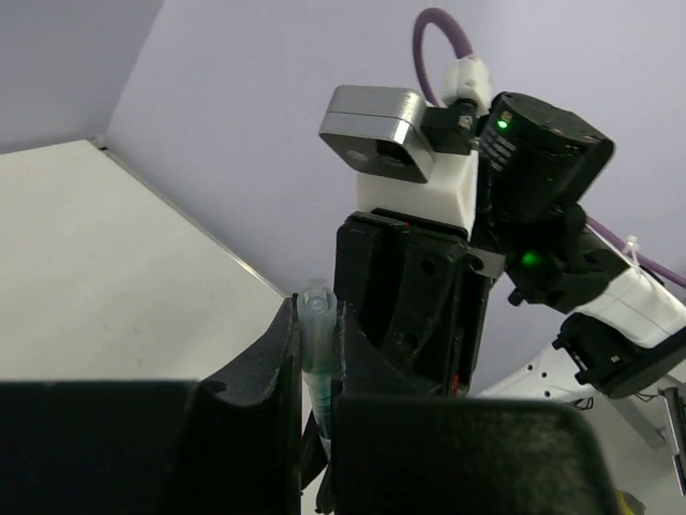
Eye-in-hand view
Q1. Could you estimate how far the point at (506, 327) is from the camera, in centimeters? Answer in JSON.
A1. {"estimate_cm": 81}

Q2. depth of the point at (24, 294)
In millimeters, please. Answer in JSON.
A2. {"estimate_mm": 487}

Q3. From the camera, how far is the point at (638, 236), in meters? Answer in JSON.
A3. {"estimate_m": 0.70}

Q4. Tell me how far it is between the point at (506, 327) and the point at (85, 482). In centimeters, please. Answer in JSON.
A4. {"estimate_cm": 86}

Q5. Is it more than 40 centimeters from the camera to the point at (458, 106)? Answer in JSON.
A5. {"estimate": false}

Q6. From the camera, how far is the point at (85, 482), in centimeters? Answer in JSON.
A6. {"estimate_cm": 3}

